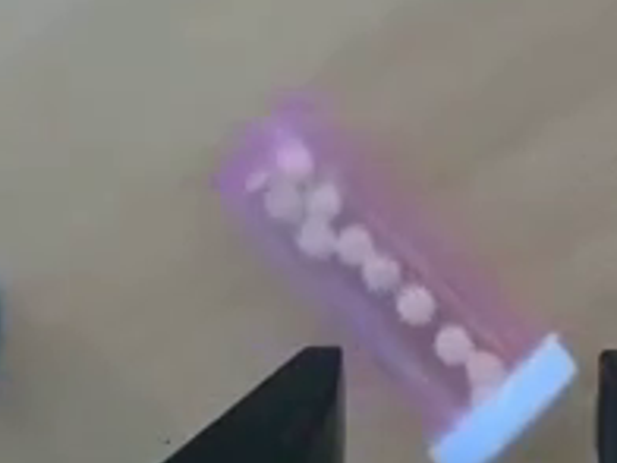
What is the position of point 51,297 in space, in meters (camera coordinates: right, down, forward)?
(-0.048, 0.012, 0.197)

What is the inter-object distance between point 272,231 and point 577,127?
0.057 m

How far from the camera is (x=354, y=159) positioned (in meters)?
0.180

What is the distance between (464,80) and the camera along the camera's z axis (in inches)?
6.86

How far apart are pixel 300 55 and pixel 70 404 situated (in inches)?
3.10

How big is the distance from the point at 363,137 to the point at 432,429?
53 millimetres

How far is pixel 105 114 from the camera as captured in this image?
0.630 ft

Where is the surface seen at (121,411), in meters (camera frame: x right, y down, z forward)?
(-0.035, 0.033, 0.194)

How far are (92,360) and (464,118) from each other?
0.083m

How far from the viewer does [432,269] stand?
0.580 feet

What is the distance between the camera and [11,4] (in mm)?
196

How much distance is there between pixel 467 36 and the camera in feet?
0.571

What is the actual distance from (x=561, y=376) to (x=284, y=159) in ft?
0.201

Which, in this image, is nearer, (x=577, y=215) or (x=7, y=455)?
(x=577, y=215)

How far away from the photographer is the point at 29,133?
19.6 centimetres

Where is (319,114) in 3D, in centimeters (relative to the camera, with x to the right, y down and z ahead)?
(0.2, -2.1, 18.1)

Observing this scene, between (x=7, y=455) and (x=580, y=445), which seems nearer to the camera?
(x=580, y=445)

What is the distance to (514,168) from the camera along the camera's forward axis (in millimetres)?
173

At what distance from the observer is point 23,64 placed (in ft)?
0.643

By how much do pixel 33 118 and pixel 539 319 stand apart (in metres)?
0.101
